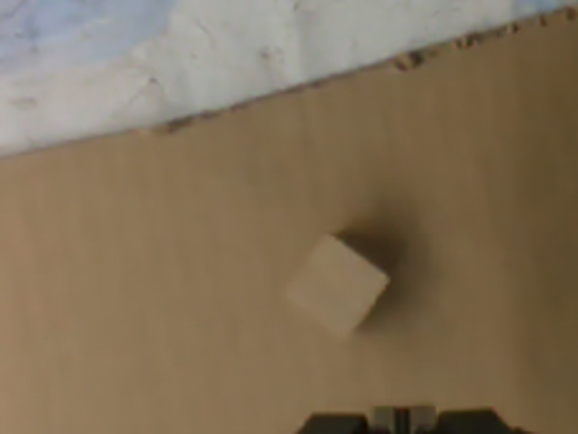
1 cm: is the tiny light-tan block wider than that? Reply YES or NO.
YES.
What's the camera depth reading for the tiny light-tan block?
Approx. 29.4 cm.
